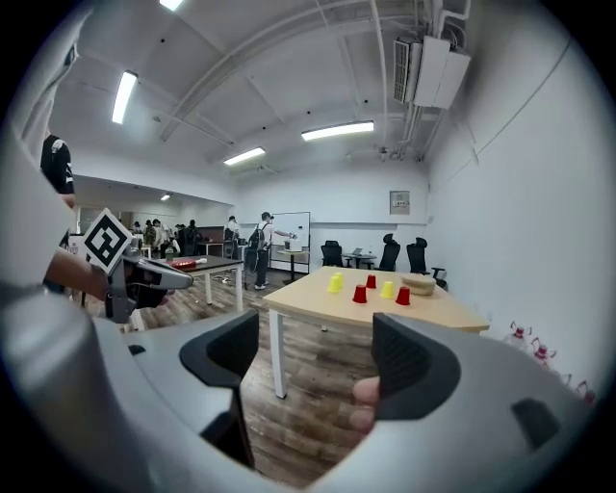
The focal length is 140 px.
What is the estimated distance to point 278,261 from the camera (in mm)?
4171

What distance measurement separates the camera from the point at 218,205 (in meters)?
5.18

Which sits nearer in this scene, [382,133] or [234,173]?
[382,133]

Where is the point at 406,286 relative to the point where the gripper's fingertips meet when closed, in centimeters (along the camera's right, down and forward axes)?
(56.5, 21.1, 65.6)

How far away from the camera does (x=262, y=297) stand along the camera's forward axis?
2382 millimetres

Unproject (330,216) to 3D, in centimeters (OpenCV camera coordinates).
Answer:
(43.4, -66.0, 359.0)

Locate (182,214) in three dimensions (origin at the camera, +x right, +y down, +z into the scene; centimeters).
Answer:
(-555.6, -119.5, 486.0)

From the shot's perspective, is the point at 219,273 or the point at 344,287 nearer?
the point at 344,287

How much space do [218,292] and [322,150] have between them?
3900 millimetres

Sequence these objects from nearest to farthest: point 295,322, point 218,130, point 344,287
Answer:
point 344,287
point 295,322
point 218,130

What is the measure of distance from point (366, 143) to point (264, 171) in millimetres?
3256

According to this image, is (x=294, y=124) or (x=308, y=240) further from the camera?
(x=308, y=240)

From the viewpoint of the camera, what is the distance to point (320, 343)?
129.1 centimetres

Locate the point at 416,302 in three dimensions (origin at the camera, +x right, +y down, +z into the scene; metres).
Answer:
(0.513, 0.302, 0.604)

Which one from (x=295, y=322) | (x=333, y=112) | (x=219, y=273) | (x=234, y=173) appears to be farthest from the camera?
(x=234, y=173)

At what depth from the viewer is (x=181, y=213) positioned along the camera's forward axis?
4.83 metres

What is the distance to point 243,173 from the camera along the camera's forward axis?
14.868 feet

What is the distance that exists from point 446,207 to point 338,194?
7.734 feet

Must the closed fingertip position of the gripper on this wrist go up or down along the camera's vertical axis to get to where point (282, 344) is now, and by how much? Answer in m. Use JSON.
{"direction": "down", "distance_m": 0.494}

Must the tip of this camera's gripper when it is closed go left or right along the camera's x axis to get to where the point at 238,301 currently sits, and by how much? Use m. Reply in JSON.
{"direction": "left", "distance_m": 0.924}

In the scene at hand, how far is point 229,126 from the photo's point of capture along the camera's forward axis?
8.020ft

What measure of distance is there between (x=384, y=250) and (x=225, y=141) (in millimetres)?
4493

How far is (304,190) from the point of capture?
12.645ft

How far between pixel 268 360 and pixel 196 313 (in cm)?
128.7

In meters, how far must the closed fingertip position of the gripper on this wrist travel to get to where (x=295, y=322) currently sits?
1.84

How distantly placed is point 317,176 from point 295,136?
3.918 feet

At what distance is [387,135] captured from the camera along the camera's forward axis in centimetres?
239.2
